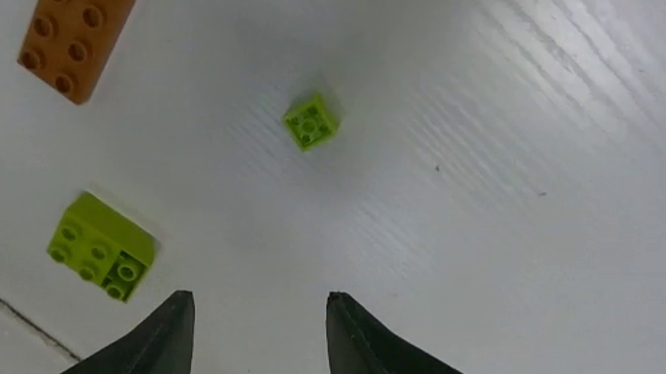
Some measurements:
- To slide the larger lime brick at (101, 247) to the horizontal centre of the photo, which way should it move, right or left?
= right
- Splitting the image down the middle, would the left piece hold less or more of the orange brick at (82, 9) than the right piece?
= more
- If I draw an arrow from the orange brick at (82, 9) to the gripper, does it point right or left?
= right
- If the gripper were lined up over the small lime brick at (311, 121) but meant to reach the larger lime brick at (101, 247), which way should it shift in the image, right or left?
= left
